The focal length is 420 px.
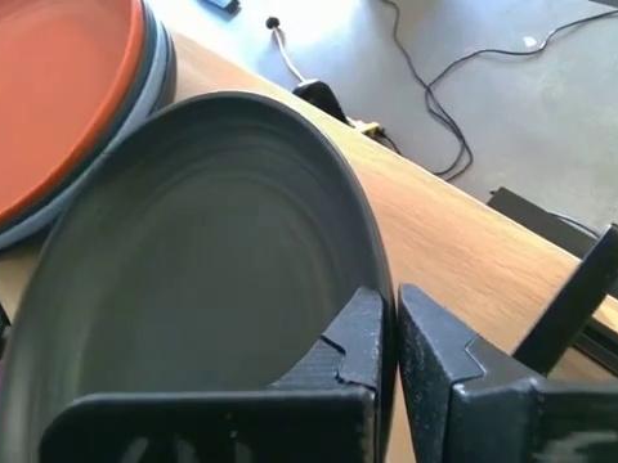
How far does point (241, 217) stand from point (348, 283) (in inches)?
2.17

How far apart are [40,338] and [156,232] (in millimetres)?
68

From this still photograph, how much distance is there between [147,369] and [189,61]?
18.6cm

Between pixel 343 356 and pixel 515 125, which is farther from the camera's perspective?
pixel 515 125

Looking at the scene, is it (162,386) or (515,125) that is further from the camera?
(515,125)

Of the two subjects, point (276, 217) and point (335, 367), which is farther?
point (276, 217)

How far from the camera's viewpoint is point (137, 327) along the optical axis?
17.8 centimetres

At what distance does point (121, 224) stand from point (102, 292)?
31 millimetres

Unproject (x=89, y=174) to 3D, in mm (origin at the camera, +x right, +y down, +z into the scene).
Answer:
(-98, -26, 198)

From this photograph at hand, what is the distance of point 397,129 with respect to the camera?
1480mm

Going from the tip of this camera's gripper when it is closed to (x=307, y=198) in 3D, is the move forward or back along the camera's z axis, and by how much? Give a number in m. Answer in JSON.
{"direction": "forward", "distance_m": 0.036}

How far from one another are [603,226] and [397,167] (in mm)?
1171

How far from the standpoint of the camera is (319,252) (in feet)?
0.450

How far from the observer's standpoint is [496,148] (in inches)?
51.12

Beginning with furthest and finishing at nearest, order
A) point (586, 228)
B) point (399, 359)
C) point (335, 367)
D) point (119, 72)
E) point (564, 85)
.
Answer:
point (564, 85)
point (586, 228)
point (119, 72)
point (399, 359)
point (335, 367)

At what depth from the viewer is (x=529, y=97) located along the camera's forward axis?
1328 mm

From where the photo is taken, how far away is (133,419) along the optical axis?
1.43 inches

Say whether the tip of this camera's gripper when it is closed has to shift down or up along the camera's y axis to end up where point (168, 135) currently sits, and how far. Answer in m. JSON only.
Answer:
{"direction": "up", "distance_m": 0.059}

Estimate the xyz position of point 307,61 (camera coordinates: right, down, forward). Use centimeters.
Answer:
(-0.4, -73.2, 180.1)

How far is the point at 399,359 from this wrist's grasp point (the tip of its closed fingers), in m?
0.020

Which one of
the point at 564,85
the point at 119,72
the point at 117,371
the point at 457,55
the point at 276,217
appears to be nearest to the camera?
the point at 276,217

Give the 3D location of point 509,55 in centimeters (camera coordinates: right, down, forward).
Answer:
(71.6, -62.9, 142.7)

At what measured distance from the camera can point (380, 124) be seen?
151.6 centimetres

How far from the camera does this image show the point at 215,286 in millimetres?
161

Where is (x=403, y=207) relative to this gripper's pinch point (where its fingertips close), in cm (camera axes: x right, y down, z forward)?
(2.1, -2.9, 7.4)

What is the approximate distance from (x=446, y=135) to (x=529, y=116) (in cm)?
27.2

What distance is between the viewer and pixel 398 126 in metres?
1.481
